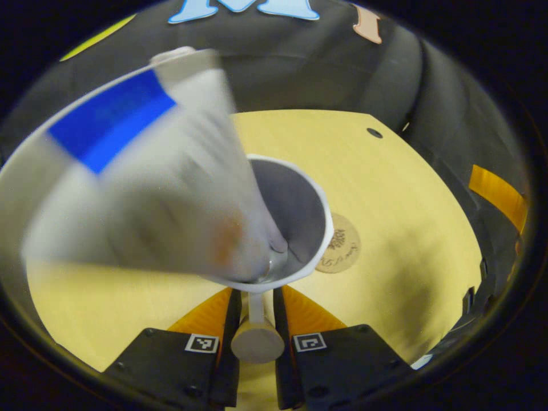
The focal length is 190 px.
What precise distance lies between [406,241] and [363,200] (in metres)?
0.128

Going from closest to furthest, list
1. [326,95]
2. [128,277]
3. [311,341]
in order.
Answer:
[311,341] → [128,277] → [326,95]

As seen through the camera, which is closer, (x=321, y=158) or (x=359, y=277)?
(x=359, y=277)

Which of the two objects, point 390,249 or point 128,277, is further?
point 390,249

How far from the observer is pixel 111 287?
162mm

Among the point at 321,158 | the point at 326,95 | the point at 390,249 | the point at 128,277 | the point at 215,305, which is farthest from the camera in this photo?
the point at 326,95

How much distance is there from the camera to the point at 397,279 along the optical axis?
0.232 metres

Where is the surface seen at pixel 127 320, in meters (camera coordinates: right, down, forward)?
(-0.198, 0.185, 0.141)

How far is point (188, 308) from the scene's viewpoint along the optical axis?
0.179 m

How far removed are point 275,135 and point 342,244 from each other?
0.313 m

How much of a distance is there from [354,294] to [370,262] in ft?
0.206

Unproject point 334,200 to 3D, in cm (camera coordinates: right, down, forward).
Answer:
(10.8, -1.0, 31.1)

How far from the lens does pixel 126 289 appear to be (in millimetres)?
169

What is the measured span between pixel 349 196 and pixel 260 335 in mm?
307

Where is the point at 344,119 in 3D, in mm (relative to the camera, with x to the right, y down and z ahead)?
(250, -334, 531)

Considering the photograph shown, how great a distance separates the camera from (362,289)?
22.2 centimetres

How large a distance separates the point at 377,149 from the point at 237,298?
527mm

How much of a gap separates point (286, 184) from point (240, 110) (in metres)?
0.486

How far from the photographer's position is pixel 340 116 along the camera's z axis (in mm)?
540

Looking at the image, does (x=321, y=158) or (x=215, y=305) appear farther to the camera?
(x=321, y=158)

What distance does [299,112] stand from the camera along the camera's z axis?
0.507 m

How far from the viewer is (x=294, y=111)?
20.02 inches

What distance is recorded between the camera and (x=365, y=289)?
222mm
